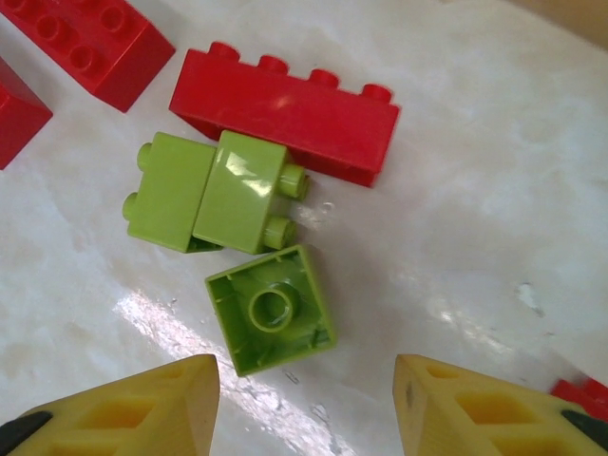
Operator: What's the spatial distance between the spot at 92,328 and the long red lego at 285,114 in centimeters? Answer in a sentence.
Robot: distance from the spot at 92,328 to the long red lego at 285,114 is roughly 11 cm
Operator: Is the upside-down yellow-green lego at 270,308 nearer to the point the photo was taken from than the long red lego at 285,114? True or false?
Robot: False.
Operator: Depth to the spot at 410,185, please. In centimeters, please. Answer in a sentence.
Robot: In camera coordinates, the spot at 410,185 has a depth of 13 cm.
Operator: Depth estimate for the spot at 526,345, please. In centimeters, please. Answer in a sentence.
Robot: From where the picture was taken, the spot at 526,345 is about 12 cm away.
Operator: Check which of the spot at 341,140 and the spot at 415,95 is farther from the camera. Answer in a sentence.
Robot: Looking at the spot at 341,140 and the spot at 415,95, the one further back is the spot at 415,95.
